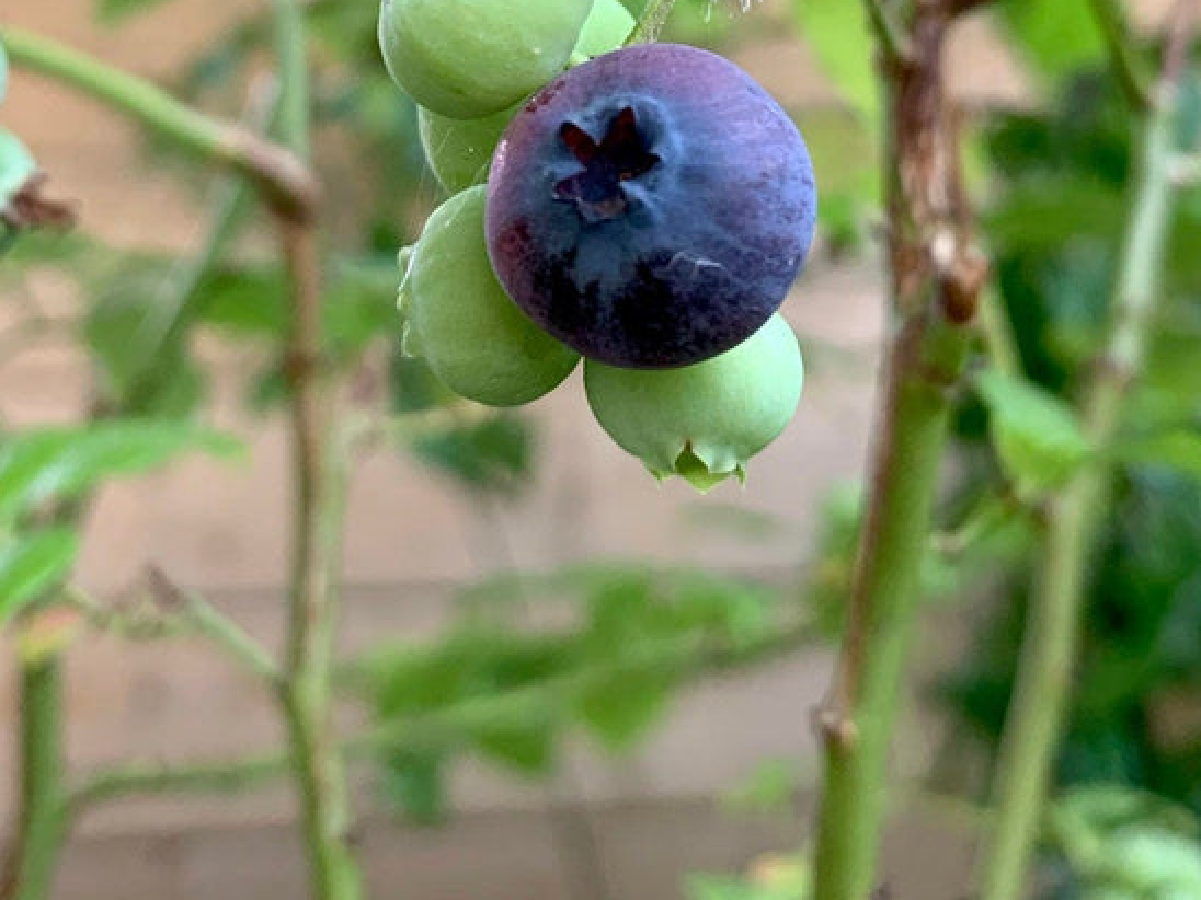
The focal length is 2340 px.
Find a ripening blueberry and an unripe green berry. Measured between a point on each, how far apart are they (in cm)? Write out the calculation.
Ripening blueberry: pixel (649, 204), depth ~ 10.2 cm
Unripe green berry: pixel (483, 1), depth ~ 10.6 cm
Offset in the image plane ~ 1.2 cm
Depth offset = 10.6 - 10.2 = 0.4 cm
Distance = sqrt(offset in the image plane**2 + depth offset**2) = sqrt(1.2**2 + 0.4**2) = 1.3 cm
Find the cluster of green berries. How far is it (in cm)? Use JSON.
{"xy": [584, 187], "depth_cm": 10.1}
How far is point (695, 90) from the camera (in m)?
0.103
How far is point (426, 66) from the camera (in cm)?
10.7
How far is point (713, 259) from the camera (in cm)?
10.3
